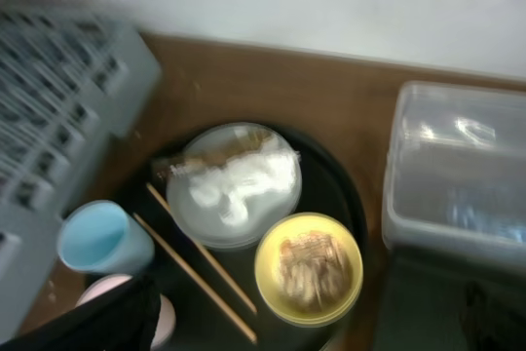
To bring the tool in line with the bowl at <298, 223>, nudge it left.
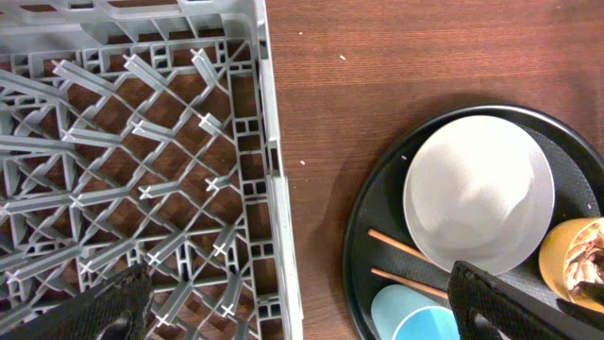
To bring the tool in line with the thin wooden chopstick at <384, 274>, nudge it right.
